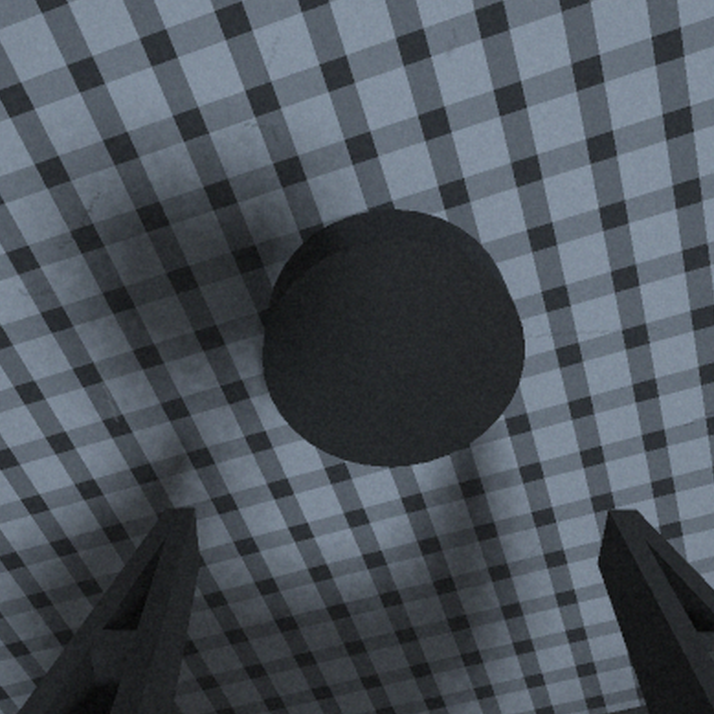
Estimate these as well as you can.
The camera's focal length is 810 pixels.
What's the distance from my viewpoint to the cap at x=391, y=340? In centimetres, please. Answer: 17.4 cm.
camera distance: pixel x=639, y=456 less than pixel x=593, y=156? (yes/no) Answer: No.
Give the depth of pixel x=388, y=156 relative to the camera. In centimetres, please. Answer: 17.2 cm.
Pixel x=191, y=39 — depth? In centimetres, please. Answer: 15.9 cm.
Need the farther of pixel x=147, y=375 and pixel x=63, y=597 from the camera. Answer: Pixel x=63, y=597.
I want to know how far pixel x=573, y=465 is from the camera. In centimetres, please. Answer: 21.4 cm.
